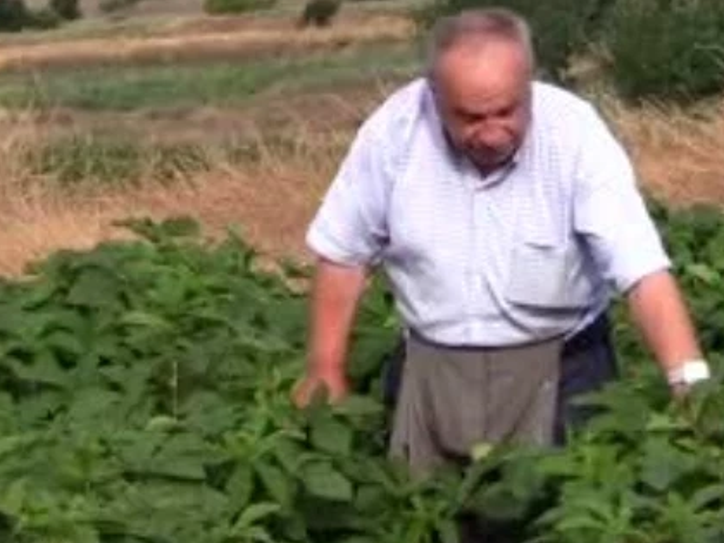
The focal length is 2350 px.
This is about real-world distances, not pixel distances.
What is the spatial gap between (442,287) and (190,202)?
894cm

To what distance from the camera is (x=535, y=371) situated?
4369mm

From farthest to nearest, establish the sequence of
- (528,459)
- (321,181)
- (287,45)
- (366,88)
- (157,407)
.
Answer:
(287,45)
(366,88)
(321,181)
(157,407)
(528,459)

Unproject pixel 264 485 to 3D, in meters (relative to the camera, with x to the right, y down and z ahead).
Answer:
(-0.17, 0.38, 4.19)

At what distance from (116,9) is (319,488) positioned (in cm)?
7556

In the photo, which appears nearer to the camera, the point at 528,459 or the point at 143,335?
the point at 528,459

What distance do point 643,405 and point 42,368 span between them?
1.93 m

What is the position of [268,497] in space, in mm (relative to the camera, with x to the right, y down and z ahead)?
(-169, 406, 4209)

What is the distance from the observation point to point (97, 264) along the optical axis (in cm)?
630

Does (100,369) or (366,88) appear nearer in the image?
(100,369)

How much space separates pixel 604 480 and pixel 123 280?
2.73m

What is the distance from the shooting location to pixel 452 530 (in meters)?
4.02

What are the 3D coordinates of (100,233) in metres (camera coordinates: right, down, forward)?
(-1.29, -0.19, 11.59)

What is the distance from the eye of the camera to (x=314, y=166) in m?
14.1

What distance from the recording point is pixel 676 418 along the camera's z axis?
3.89 meters

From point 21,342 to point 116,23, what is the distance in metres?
64.9

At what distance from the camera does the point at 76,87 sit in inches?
1712

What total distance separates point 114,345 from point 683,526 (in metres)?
2.48

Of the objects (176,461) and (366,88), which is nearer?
(176,461)

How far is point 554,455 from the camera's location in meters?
3.81

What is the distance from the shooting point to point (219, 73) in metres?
45.4

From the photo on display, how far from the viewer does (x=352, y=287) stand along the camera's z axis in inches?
179

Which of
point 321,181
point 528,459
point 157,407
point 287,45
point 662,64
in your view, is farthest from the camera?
point 287,45
